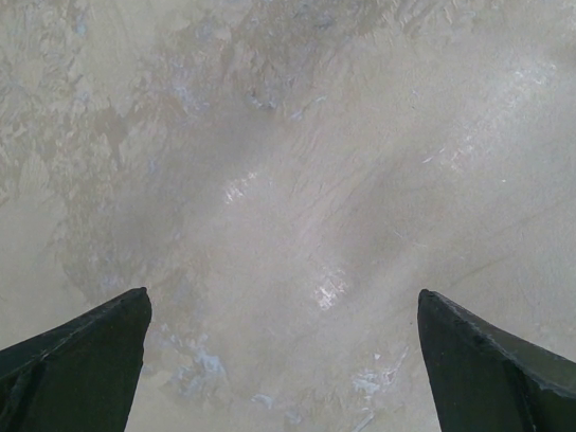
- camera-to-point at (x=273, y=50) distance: 11 inches
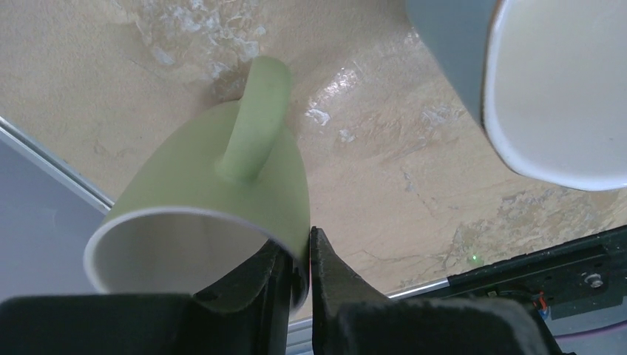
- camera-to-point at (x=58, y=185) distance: 10 inches
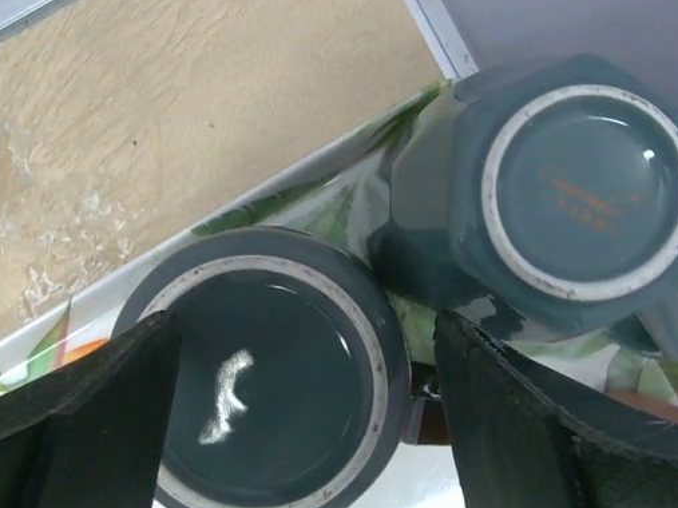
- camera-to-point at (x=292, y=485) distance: 6 inches
